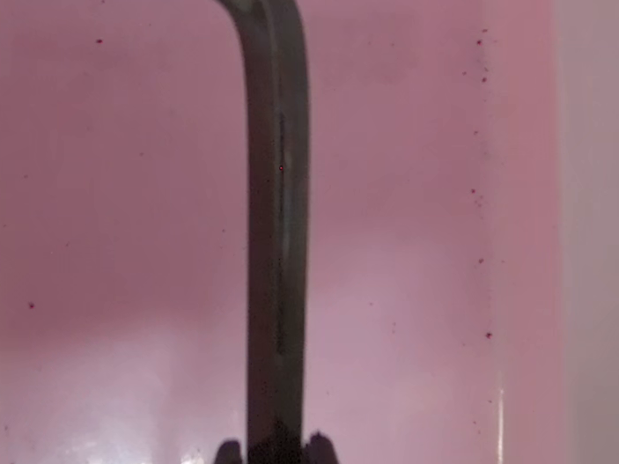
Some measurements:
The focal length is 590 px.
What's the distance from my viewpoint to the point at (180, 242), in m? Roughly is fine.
0.14 m.
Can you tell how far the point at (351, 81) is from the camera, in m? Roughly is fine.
0.15 m.
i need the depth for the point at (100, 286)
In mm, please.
135 mm.
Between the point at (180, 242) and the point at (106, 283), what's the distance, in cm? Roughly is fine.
2 cm.
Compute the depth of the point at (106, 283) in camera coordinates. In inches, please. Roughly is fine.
5 in.
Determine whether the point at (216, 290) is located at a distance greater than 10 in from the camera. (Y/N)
N.
